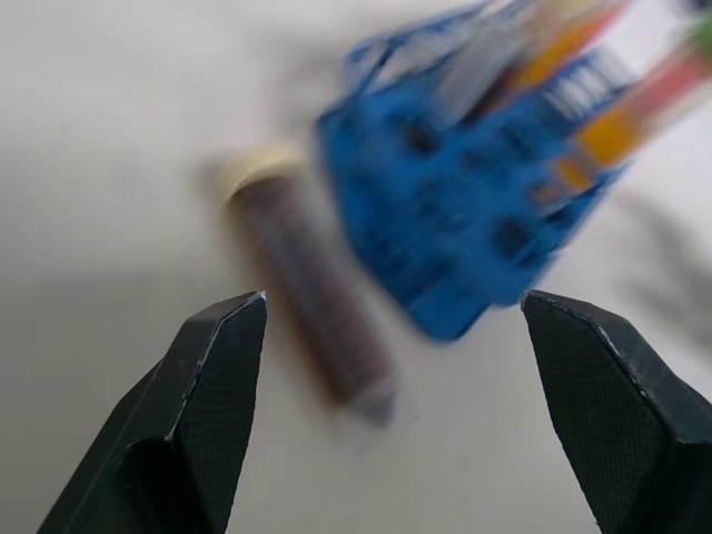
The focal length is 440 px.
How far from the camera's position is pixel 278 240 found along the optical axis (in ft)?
0.611

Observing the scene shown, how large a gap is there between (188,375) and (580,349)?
0.066 meters

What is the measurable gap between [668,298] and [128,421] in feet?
1.215

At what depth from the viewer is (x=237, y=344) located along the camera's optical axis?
81mm

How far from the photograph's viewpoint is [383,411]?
18.4 cm

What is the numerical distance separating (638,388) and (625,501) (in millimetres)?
18

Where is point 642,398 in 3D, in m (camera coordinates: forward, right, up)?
(0.062, 0.041, -0.018)

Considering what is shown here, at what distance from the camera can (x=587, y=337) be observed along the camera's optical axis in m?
0.075

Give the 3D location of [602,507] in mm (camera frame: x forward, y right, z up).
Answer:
(71, 41, -39)

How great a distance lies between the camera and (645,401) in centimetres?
6.1

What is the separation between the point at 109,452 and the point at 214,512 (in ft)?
0.067

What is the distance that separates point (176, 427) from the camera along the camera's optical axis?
0.190ft

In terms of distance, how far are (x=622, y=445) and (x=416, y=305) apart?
141 mm

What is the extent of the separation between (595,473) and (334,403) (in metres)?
0.116

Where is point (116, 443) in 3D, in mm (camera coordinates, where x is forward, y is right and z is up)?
(57, -31, -23)

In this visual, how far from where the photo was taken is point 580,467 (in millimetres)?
78

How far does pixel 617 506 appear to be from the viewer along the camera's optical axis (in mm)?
67

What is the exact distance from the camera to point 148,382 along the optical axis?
0.065m
